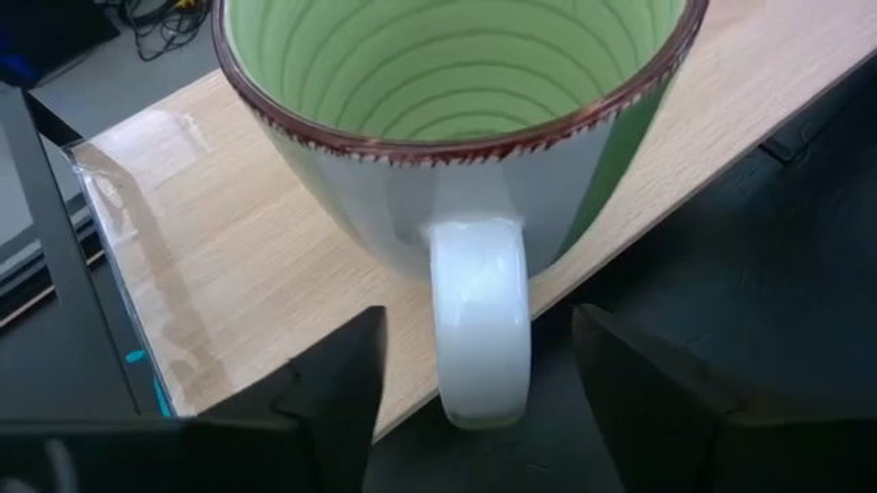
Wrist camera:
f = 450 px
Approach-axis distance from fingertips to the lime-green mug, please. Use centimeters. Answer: 4.2 centimeters
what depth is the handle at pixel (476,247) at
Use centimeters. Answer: 7.3 centimeters
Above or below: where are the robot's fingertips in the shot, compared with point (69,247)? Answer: below
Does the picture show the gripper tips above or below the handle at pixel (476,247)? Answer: below
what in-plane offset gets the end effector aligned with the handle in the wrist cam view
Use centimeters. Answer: 0.4 centimeters left; 3.1 centimeters up
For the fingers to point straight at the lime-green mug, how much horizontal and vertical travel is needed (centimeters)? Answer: 0.6 centimeters left; 4.9 centimeters up
